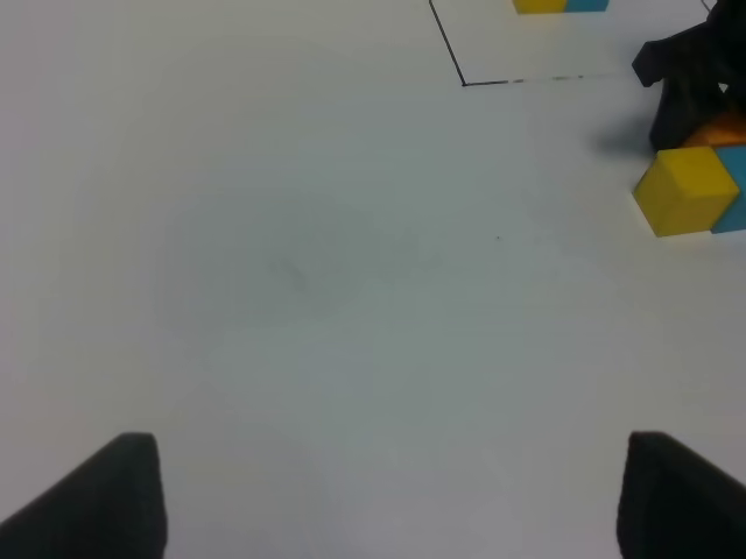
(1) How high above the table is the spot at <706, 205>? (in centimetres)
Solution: About 2.8 cm
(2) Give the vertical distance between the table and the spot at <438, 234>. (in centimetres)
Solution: About 0.0 cm
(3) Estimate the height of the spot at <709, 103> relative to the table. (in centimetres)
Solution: About 6.6 cm
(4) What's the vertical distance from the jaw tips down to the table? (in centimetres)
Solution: About 22.8 cm
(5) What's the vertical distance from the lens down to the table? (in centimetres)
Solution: About 34.6 cm
